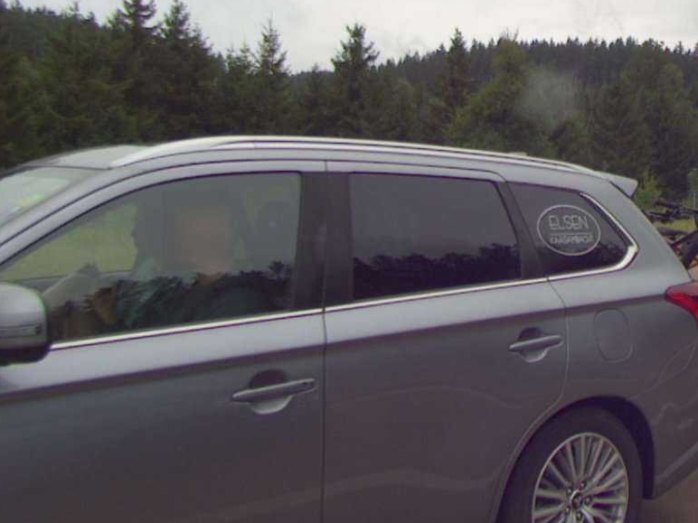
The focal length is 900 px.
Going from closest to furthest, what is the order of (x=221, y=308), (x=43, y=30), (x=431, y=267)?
(x=431, y=267)
(x=221, y=308)
(x=43, y=30)

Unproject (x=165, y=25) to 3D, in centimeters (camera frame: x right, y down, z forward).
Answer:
(-1069, -1367, 5618)

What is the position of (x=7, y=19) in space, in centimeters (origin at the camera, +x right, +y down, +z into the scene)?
(-1414, -997, 4109)

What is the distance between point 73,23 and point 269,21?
36.4ft

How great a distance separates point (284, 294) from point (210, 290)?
1.29 ft

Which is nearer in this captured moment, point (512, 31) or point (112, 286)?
point (112, 286)

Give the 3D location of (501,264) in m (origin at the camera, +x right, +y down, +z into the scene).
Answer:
(0.55, 0.01, 3.23)

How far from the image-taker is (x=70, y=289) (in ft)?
11.4

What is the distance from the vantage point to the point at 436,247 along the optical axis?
11.3 ft

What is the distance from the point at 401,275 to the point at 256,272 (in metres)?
1.06

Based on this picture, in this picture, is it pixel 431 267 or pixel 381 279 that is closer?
pixel 431 267

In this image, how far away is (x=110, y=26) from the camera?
51.0 m

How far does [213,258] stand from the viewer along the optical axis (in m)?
4.25

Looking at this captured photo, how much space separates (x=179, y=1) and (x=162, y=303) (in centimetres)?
5516

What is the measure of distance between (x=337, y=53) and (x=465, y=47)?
28.1 ft

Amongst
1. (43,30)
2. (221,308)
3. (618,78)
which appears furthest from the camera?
(618,78)

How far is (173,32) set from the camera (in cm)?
5540

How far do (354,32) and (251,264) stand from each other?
57650 millimetres

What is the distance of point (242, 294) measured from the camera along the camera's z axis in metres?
4.17

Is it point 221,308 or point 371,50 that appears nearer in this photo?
point 221,308

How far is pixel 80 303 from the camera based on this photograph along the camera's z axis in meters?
3.25

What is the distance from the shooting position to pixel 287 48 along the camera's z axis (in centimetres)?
5621

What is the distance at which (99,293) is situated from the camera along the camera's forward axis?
3311 mm
